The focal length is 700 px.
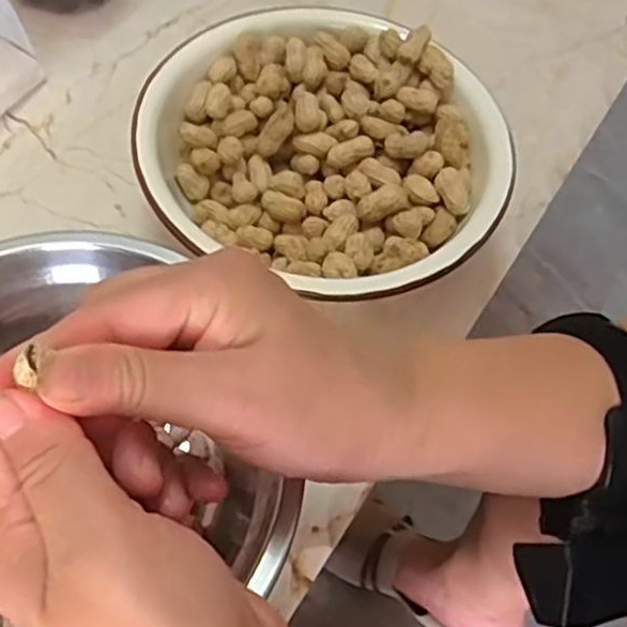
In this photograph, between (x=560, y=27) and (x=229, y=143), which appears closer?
(x=229, y=143)

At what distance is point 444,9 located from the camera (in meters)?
0.515

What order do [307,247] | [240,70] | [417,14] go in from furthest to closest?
[417,14] > [240,70] > [307,247]

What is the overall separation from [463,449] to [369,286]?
101 mm

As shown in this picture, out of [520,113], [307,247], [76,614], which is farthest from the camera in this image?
[520,113]

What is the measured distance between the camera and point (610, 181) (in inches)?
42.65

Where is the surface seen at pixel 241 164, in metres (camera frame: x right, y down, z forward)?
(-0.041, -0.085, 0.385)

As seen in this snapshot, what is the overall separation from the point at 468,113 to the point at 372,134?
0.182ft

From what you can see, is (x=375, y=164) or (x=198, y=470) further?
(x=375, y=164)

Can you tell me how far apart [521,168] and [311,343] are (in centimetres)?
28.5

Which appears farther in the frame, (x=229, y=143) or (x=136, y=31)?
(x=136, y=31)

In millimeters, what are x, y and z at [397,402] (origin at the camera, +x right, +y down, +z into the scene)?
(26, 27, 224)

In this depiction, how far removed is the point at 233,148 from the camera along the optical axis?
37.5 centimetres

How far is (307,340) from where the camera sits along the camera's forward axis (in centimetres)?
21.3

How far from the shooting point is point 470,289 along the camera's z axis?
15.68 inches

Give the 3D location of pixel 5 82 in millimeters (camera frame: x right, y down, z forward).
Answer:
(-190, -143, 410)

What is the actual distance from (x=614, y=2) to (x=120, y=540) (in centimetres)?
54.5

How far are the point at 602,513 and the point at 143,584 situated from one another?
18.5 centimetres

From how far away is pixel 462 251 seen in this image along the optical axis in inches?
13.13

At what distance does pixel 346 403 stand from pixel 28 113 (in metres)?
0.320

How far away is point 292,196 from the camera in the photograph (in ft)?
1.246

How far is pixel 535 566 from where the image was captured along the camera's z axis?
0.296 m

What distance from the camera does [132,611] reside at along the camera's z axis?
0.173 m
